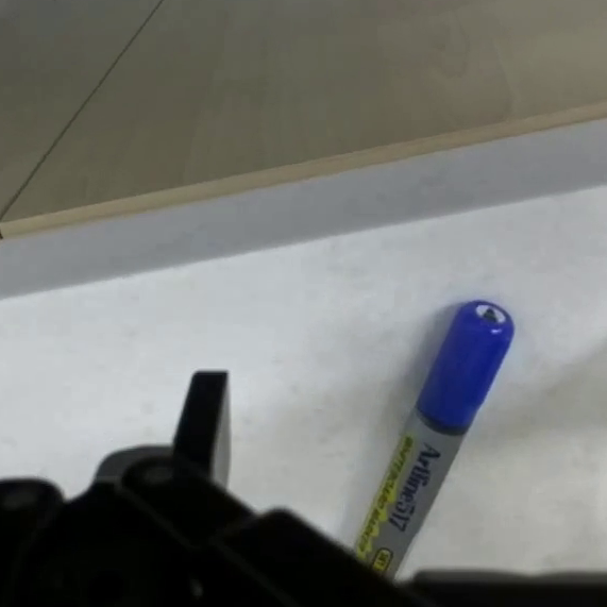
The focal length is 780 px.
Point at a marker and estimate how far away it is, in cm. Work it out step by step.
Position in the image: (478, 338)
Endpoints: (405, 424), (458, 448)
Apparent size = √((458 - 405)² + (448 - 424)²) = 58 px
True size ≈ 1.7 cm
Distance from the camera = focal length × true size / apparent size = 780 × 1.7 / 58 = 22.9 cm
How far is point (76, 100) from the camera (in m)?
0.472
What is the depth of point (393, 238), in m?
0.218
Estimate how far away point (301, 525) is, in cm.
9.7
